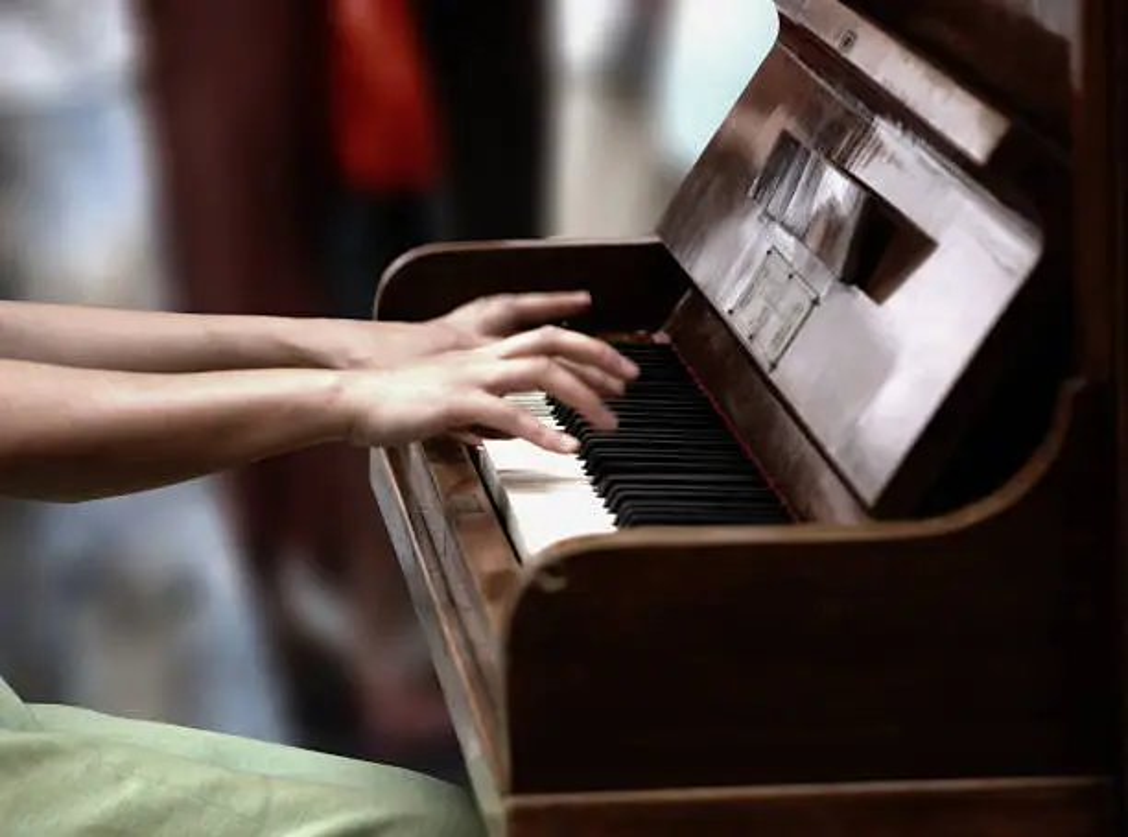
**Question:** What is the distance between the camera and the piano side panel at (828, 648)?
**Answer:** 163 centimeters or so.

